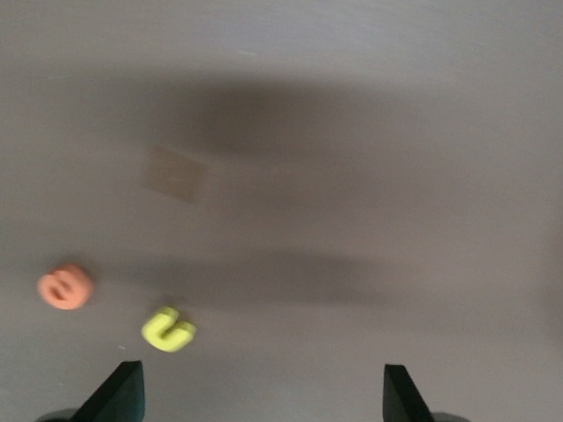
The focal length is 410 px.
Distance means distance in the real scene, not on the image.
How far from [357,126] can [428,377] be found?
0.167 metres

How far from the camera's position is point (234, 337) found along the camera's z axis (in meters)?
0.250

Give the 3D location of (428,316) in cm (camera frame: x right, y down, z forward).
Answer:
(8.8, 6.3, 23.8)

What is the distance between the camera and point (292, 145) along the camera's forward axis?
0.677 feet

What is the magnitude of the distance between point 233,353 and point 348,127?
154 mm

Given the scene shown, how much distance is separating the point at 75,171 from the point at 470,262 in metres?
0.220

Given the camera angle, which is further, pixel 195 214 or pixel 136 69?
pixel 195 214

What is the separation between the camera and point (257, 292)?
237 mm

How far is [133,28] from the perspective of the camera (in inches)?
7.51

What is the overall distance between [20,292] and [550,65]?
0.311 m

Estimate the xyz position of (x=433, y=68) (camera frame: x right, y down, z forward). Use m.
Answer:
(0.071, -0.067, 0.190)

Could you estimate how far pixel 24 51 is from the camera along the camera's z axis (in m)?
0.197

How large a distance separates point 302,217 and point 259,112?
5.9cm

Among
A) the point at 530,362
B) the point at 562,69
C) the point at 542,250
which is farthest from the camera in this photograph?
the point at 530,362

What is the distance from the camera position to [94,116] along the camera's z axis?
0.676 ft

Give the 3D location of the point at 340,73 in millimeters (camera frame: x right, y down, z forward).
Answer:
(28, -65, 193)

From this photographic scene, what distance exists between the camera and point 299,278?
0.764 ft

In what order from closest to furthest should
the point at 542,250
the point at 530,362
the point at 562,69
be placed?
the point at 562,69 < the point at 542,250 < the point at 530,362

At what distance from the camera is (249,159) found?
0.688 ft

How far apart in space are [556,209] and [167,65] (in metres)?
0.212

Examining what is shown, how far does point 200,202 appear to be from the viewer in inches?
8.64

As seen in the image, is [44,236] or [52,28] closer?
[52,28]
